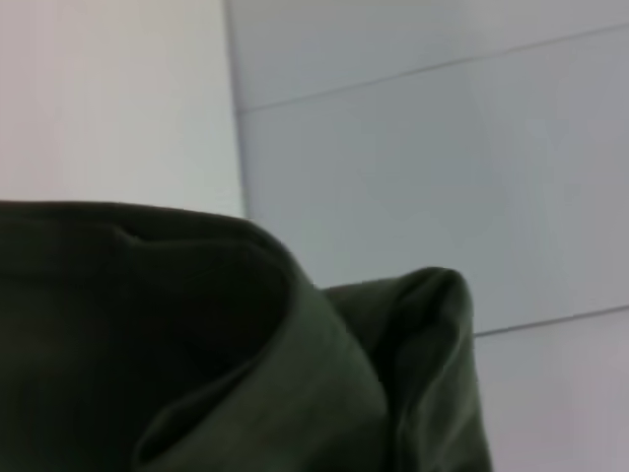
The spot at pixel column 395, row 21 appears at a camera distance of 89.7 cm.
Going straight from the spot at pixel column 556, row 23 to the spot at pixel column 432, row 201 covers 30.0 cm.
Looking through the camera, the spot at pixel column 432, row 201 is about 81.9 cm away.
In this image, the depth of the spot at pixel column 556, row 23 is roughly 85.4 cm.
From where the picture was taken, the spot at pixel column 564, row 111 is about 82.1 cm away.
Along the camera's viewing axis, the spot at pixel column 596, row 134 is 80.7 cm out.
The depth at the spot at pixel column 534, row 157 is 81.2 cm.
Seen from the camera, the spot at pixel column 370, row 239 lies at a depth of 81.8 cm.
